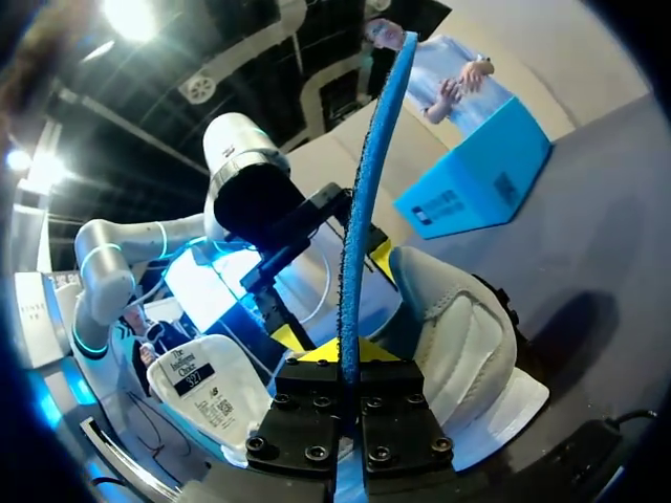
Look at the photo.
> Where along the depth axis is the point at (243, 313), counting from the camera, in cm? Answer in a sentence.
Measured from the camera, the point at (243, 313) is 179.2 cm away.
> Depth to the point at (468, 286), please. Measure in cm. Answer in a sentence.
In this image, the depth of the point at (468, 286) is roughly 9.5 cm.
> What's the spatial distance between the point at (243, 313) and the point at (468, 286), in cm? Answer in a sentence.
The 3D distance between the point at (243, 313) and the point at (468, 286) comes to 204.4 cm.
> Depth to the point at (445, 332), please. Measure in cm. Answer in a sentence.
From the viewpoint of this photo, the point at (445, 332) is 8.8 cm away.
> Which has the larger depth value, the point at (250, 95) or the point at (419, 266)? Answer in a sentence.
Of the point at (250, 95) and the point at (419, 266), the one with the larger depth is the point at (250, 95).
